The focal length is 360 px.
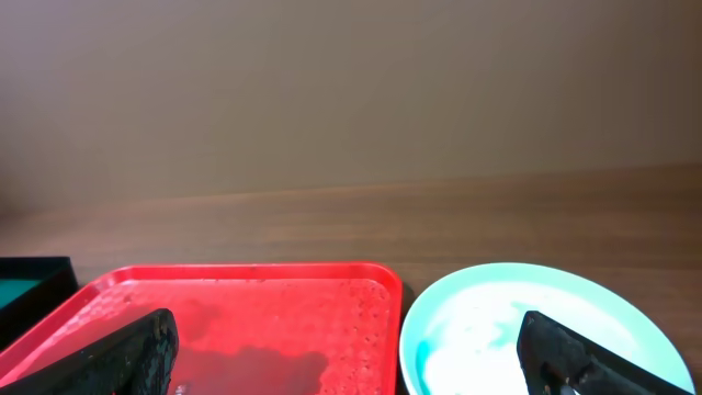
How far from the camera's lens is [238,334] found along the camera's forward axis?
1.160 feet

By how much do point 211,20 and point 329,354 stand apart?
52.9 centimetres

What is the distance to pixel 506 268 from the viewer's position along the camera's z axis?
335 mm

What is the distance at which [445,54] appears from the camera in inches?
20.58

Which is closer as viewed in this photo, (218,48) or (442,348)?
(442,348)

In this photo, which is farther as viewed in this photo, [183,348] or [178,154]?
[178,154]

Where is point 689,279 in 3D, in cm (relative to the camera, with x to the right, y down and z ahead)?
(31.8, 7.7, 32.9)

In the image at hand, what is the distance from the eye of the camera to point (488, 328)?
0.301 metres

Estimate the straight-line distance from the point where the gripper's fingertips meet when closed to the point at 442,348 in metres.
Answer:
0.230

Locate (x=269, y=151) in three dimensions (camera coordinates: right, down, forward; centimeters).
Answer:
(-14.3, -8.1, 65.1)

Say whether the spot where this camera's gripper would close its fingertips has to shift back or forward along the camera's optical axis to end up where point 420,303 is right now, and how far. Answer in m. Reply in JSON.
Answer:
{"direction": "forward", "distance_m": 0.222}

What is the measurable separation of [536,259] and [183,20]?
618 millimetres

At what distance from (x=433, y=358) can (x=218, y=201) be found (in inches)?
20.59

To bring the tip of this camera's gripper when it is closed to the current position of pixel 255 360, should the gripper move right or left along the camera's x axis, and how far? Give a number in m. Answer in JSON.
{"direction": "left", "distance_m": 0.084}

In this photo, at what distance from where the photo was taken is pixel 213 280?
1.453ft

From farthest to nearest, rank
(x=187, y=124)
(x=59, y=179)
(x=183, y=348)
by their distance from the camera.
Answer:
(x=59, y=179) > (x=187, y=124) > (x=183, y=348)

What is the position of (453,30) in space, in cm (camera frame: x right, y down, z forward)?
(15.1, -23.7, 50.6)

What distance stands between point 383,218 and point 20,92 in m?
0.762

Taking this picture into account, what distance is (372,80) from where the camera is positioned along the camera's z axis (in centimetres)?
56.0

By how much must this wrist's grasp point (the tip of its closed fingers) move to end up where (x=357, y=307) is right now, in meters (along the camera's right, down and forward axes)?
(0.010, 0.078, 0.266)

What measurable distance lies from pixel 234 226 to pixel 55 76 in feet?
1.536

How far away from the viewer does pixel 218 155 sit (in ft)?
2.211

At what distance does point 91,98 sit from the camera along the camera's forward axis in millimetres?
673

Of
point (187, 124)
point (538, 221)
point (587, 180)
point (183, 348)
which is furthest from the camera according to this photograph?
point (187, 124)

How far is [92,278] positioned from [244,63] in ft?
1.298

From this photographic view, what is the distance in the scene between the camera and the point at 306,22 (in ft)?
1.770

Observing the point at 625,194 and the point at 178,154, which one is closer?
the point at 625,194
